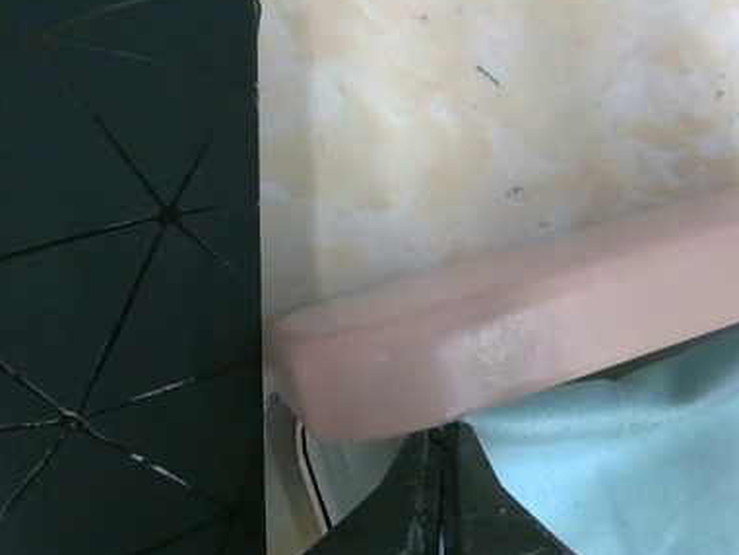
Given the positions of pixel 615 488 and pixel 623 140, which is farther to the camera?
pixel 623 140

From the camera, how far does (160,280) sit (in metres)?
0.135

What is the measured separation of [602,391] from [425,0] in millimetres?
107

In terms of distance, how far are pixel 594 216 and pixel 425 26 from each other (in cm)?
6.4

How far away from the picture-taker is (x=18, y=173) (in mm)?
132

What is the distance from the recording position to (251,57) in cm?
15.2

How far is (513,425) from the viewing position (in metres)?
0.151

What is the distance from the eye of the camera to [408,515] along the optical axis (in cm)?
9.6

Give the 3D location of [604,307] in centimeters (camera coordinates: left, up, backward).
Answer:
(-3.1, -0.4, -9.7)

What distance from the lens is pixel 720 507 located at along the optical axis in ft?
0.543

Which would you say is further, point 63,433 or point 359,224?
point 359,224

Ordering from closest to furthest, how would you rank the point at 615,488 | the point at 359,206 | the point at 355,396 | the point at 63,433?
1. the point at 355,396
2. the point at 63,433
3. the point at 615,488
4. the point at 359,206

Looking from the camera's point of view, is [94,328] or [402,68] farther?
[402,68]

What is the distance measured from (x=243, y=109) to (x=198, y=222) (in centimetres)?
2.4

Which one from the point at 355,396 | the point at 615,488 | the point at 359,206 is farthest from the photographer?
the point at 359,206

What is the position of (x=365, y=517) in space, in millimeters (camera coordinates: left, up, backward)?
(0, -31, -96)

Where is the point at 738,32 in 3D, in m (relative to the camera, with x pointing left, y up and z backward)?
(-0.104, 0.069, -0.210)

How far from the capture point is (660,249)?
3.93 inches

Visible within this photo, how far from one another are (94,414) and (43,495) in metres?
0.015

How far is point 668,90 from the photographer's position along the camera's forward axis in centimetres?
20.2

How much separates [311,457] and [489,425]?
38mm

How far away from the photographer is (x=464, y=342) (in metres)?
0.093
